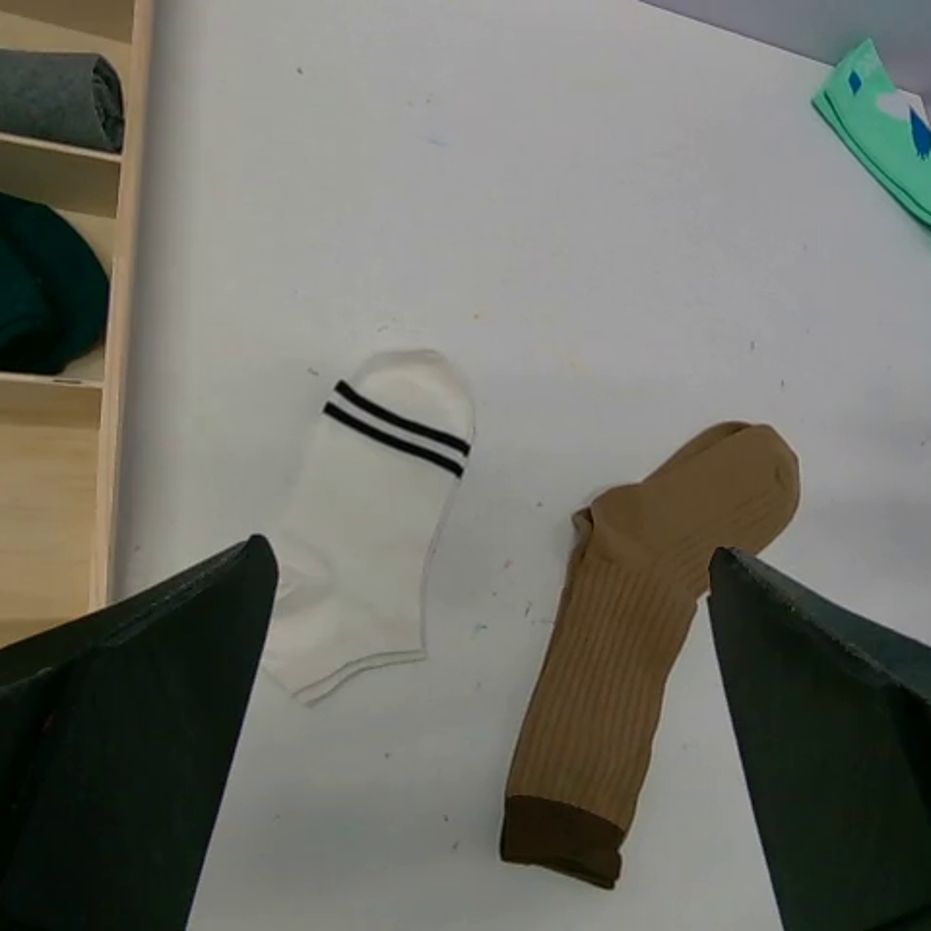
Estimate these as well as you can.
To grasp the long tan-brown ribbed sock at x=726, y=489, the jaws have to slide right.
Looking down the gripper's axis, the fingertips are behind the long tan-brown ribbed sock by 22.3 centimeters.
